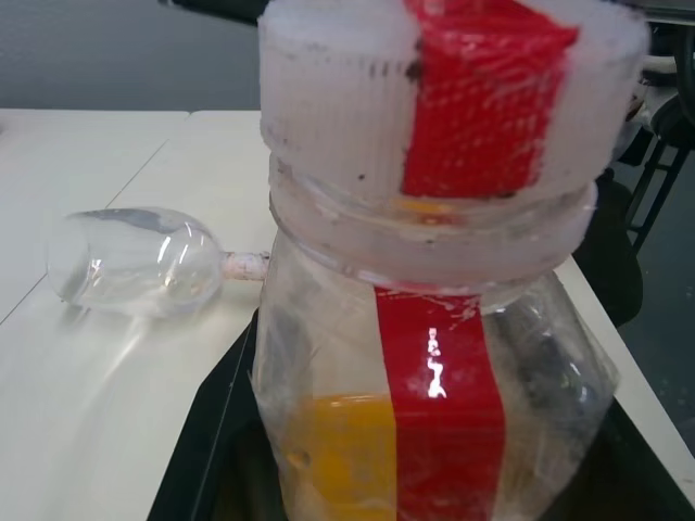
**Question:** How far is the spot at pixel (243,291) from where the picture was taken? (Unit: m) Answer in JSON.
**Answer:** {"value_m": 0.299}

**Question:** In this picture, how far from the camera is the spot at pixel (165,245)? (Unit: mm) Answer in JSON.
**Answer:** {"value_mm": 275}

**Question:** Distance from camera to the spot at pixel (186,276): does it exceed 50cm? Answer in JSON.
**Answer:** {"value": false}

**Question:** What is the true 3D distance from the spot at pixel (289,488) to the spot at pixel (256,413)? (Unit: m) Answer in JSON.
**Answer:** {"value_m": 0.013}

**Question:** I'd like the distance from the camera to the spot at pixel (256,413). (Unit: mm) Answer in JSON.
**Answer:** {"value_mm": 62}

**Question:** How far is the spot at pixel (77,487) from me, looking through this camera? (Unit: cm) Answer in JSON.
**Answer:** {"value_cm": 19.9}

